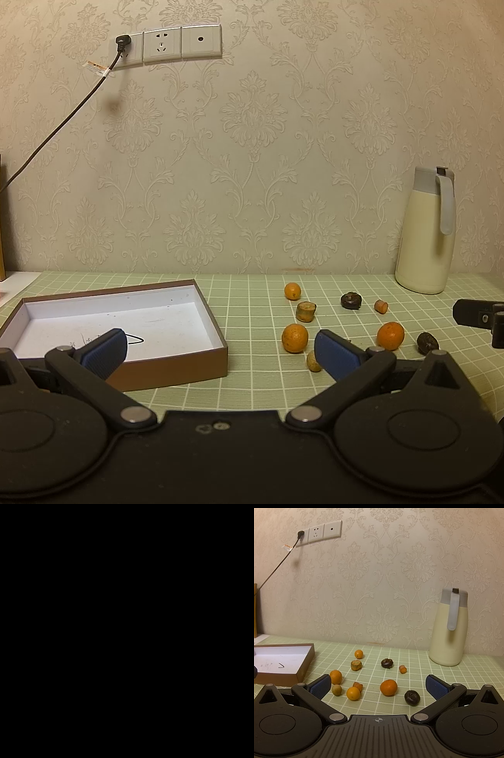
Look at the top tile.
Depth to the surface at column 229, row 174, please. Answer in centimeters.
It's about 60.2 cm away.
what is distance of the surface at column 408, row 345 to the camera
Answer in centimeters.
Its depth is about 38.8 cm.
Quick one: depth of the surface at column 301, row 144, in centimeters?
Maybe 58.7 cm.
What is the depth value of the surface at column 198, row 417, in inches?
Roughly 2.3 in from the viewpoint.
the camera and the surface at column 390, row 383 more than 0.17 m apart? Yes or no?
No
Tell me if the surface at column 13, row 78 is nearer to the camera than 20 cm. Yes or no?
No
